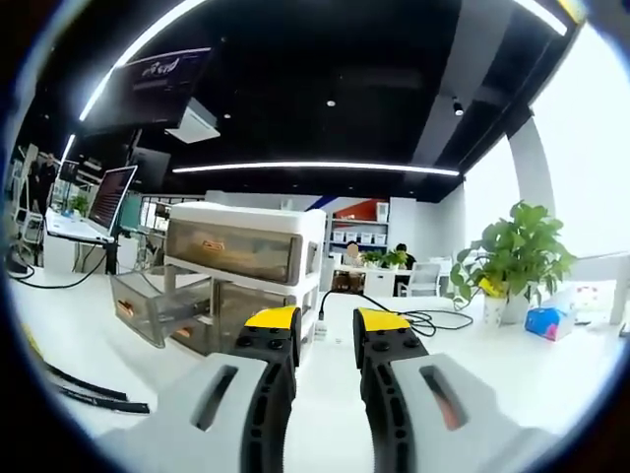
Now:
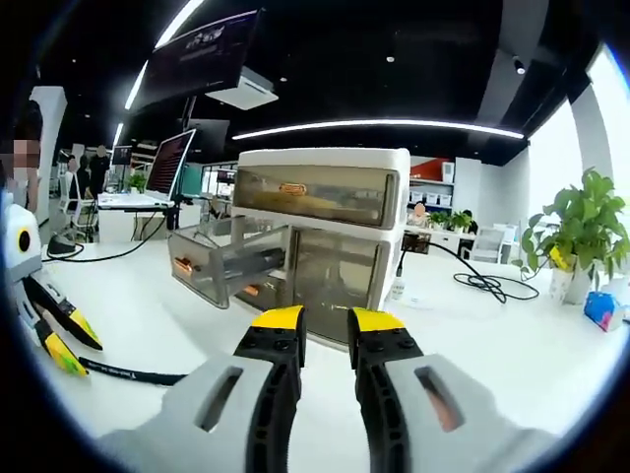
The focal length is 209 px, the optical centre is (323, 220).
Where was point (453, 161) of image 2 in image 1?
[387, 201]
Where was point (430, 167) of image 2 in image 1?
[364, 207]
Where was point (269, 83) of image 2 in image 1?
[213, 118]
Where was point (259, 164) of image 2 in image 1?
[186, 219]
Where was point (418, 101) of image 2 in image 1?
[355, 144]
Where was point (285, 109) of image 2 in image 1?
[226, 147]
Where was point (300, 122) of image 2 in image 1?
[239, 161]
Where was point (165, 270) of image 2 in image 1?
[109, 309]
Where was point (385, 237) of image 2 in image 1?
[290, 292]
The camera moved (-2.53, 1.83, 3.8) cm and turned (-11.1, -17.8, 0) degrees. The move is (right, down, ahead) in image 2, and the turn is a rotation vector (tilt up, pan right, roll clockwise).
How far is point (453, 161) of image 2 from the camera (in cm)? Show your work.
In image 1: (387, 201)
Lens distortion: too large to triangulate
Depth by eye ≈ 432.8 cm
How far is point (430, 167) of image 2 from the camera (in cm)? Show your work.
In image 1: (364, 207)
Lens distortion: too large to triangulate
Depth by eye ≈ 460.1 cm
